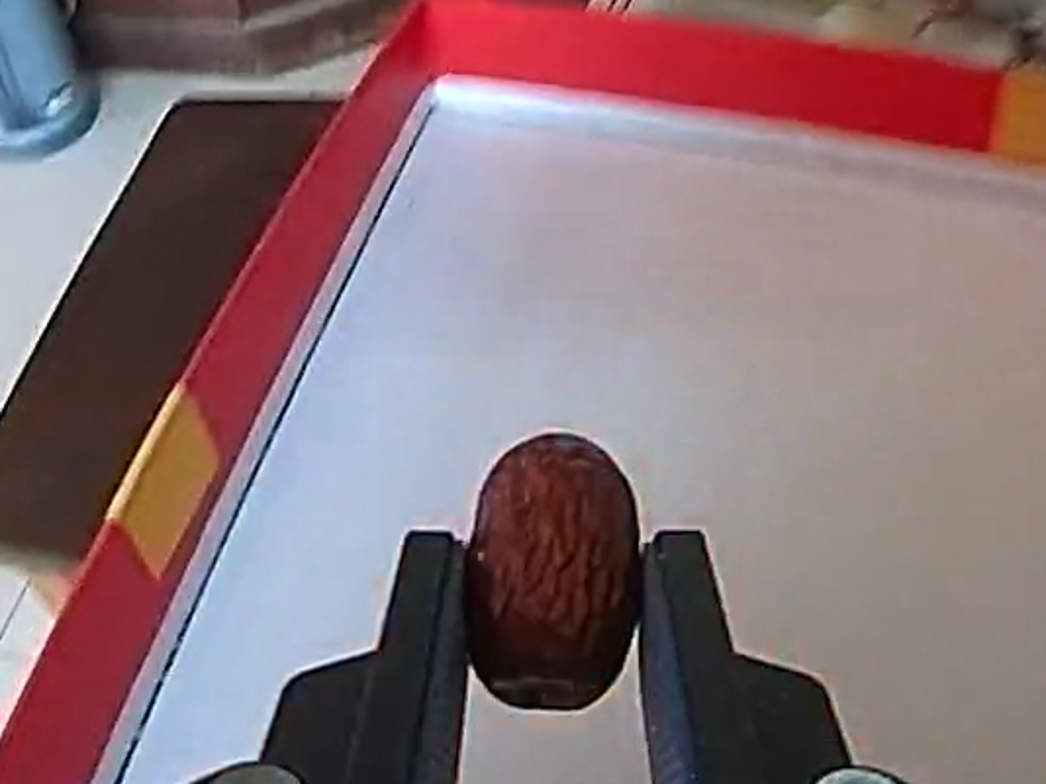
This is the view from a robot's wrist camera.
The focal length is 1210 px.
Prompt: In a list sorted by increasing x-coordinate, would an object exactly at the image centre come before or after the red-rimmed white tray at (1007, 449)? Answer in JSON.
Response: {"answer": "before"}

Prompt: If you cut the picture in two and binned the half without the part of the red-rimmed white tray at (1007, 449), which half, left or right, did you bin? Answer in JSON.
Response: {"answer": "left"}

